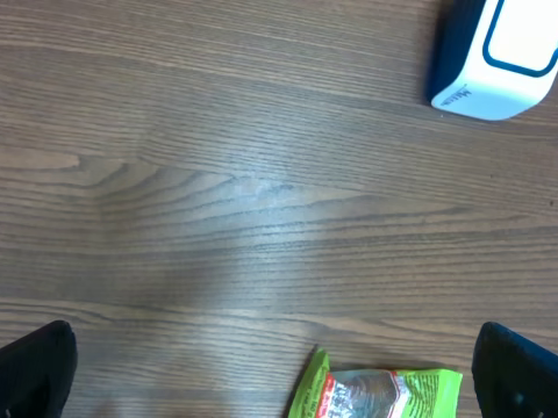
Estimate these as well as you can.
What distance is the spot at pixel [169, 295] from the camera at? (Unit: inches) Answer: Seen from the camera, the spot at pixel [169, 295] lies at a depth of 12.9 inches.
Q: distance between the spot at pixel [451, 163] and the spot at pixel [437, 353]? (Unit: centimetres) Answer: The direct distance between the spot at pixel [451, 163] and the spot at pixel [437, 353] works out to 19.4 centimetres.
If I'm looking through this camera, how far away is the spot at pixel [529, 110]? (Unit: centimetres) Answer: The camera sees the spot at pixel [529, 110] at a depth of 41.1 centimetres.
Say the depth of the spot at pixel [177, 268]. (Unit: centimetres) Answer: Looking through the camera, the spot at pixel [177, 268] is about 33.0 centimetres away.
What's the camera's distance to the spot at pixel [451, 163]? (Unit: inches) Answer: In this image, the depth of the spot at pixel [451, 163] is roughly 15.4 inches.
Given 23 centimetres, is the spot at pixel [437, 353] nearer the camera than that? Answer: no
